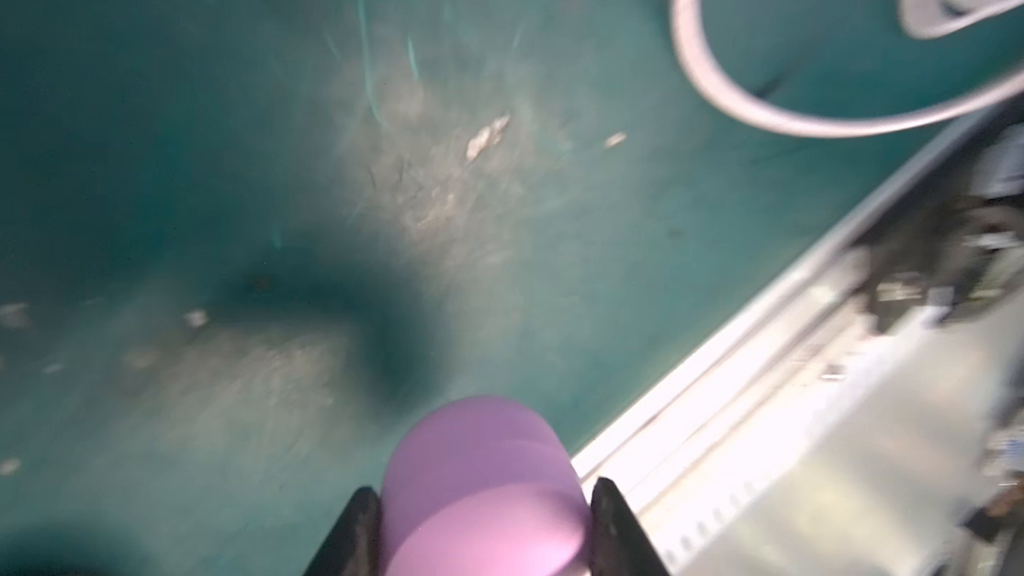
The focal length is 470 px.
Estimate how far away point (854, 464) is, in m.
0.305
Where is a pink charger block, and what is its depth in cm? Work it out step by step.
Location: (487, 517)
Opposite edges: (382, 503), (587, 503)
Size in pixels = 587 − 382 = 205 px
Physical size ≈ 3.7 cm
Distance = focal length × physical size ÷ size in pixels = 470 × 3.7 ÷ 205 = 8.5 cm
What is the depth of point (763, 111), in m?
0.160
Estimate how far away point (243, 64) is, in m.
0.095
